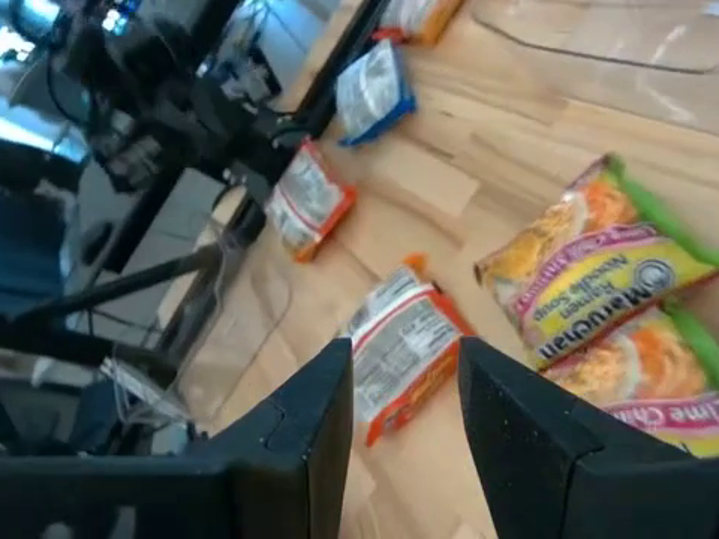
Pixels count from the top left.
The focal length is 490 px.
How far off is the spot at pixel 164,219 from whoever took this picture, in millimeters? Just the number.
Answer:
1046
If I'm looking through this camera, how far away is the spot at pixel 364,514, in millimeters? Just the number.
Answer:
425
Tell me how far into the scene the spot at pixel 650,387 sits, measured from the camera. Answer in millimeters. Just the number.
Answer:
283
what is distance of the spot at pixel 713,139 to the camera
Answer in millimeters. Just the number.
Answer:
328
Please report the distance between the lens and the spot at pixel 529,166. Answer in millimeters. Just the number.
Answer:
428
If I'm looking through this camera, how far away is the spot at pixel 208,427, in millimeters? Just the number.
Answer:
645
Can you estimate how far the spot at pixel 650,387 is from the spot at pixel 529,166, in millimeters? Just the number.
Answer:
217
